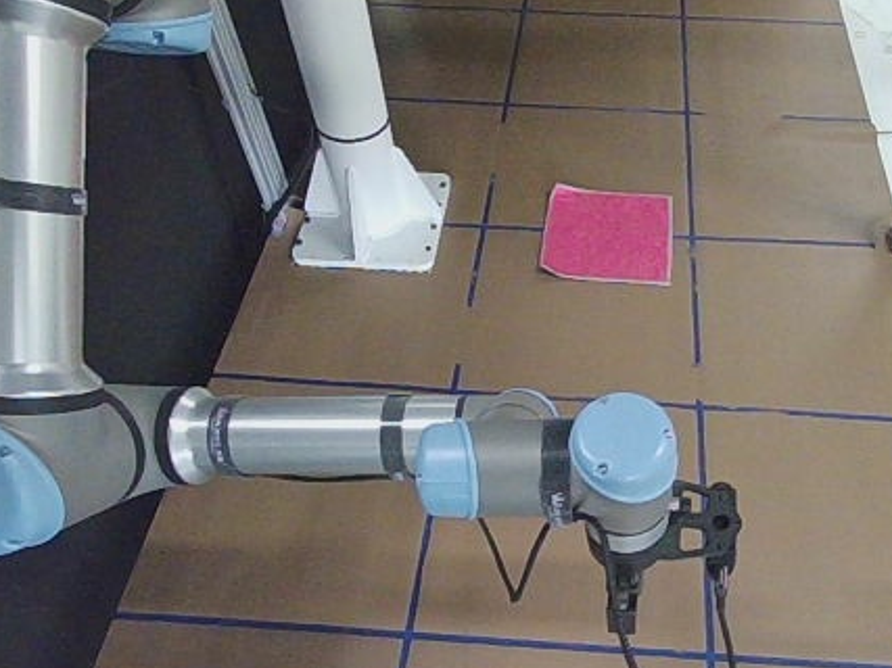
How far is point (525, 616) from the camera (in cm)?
103.4
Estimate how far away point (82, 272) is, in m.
0.593
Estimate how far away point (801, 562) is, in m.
1.084
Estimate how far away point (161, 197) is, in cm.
121.9
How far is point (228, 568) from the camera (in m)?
1.074
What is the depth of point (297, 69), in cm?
120.1
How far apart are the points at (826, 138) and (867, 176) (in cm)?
13.3
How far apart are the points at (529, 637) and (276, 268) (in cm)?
83.2
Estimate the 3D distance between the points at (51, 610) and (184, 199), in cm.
68.8
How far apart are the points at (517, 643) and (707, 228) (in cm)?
87.1
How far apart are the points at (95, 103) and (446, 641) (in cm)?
71.4
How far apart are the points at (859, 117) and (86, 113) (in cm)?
156.0
